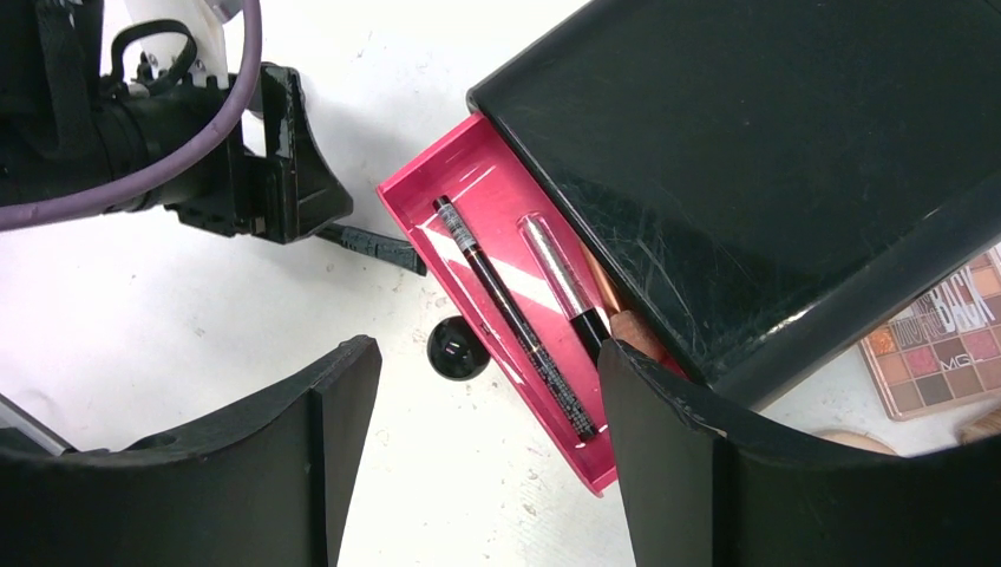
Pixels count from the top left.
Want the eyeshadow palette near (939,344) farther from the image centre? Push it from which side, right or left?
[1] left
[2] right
[1]
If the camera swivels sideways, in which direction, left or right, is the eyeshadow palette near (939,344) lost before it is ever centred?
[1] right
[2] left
[2]
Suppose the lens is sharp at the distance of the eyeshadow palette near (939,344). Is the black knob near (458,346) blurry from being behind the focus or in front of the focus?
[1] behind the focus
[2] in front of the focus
[2]
